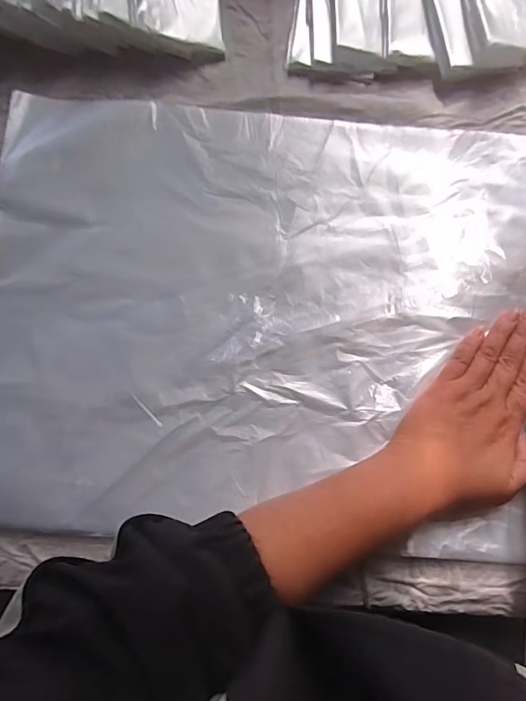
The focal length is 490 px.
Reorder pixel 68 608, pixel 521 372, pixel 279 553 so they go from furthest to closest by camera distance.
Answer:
pixel 521 372 → pixel 279 553 → pixel 68 608

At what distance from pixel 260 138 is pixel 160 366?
18.2 cm

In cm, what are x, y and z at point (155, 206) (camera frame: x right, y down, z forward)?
(-7.2, -9.8, 39.4)

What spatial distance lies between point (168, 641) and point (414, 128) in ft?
1.225

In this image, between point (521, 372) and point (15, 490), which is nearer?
point (521, 372)

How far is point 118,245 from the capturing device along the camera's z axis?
0.392 meters

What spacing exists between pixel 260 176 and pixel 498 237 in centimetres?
17.8

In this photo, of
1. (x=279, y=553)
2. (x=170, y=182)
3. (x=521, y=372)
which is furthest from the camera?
(x=170, y=182)

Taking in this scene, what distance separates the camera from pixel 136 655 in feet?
0.637

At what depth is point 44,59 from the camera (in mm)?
428

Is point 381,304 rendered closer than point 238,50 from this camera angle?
Yes

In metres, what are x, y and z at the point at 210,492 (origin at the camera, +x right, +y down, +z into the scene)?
(-0.035, 0.101, 0.338)

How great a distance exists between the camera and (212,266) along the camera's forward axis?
0.378 m

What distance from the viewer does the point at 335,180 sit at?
0.381 metres

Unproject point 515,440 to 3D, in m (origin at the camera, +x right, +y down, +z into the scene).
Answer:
(0.173, 0.062, 0.308)

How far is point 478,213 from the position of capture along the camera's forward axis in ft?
1.175

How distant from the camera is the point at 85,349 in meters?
0.372

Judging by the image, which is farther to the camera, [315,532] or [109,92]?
[109,92]

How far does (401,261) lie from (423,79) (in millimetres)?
150

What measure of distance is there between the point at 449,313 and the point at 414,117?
0.502 feet

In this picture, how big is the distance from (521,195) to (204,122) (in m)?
0.236

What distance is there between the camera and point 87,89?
422 millimetres

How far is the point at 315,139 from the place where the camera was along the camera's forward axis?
0.388 metres
